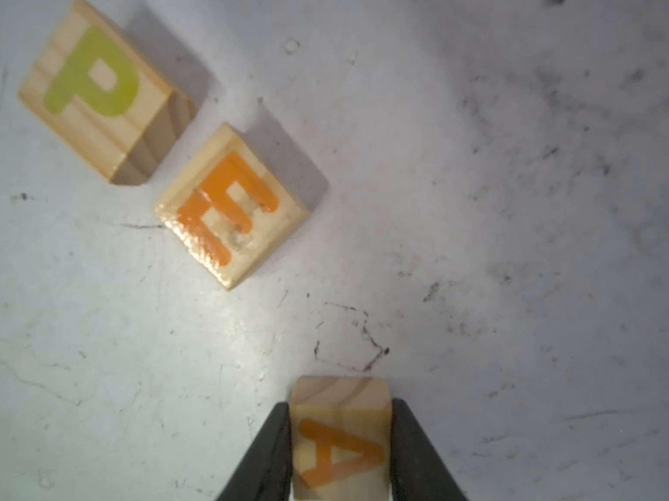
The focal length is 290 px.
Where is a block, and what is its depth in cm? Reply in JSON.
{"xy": [94, 90], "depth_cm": 7.3}
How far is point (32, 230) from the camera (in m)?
0.09
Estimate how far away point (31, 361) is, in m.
0.10
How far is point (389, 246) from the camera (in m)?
0.09
